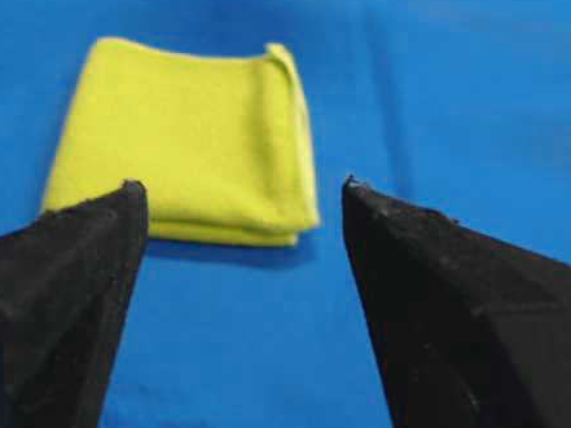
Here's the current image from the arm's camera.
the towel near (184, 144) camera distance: 47.3 centimetres
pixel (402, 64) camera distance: 58.8 centimetres
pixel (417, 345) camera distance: 13.4 centimetres
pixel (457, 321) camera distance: 10.1 centimetres
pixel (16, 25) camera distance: 57.4 centimetres
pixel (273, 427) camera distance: 38.1 centimetres
